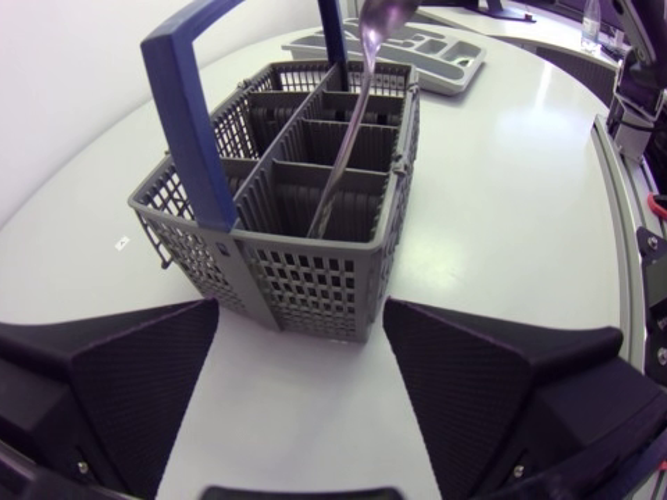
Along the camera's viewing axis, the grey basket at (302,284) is 6 inches out.
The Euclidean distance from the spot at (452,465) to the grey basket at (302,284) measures 4 inches.
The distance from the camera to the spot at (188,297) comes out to 10 inches.
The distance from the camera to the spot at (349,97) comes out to 9 inches.
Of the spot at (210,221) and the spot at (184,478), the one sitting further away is the spot at (184,478).
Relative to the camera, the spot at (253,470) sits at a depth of 7 inches.
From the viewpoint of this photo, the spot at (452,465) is 3 inches away.
